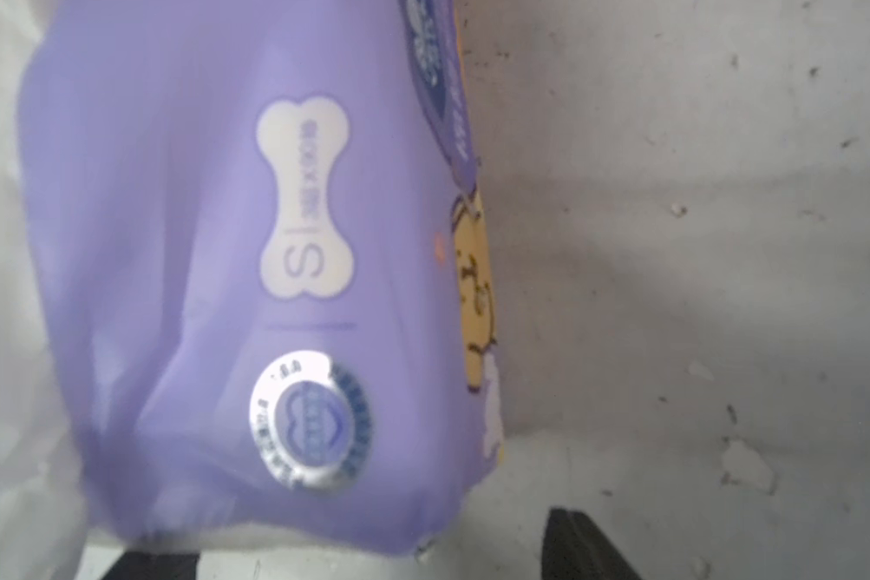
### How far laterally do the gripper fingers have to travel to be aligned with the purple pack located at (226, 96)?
1.8cm left

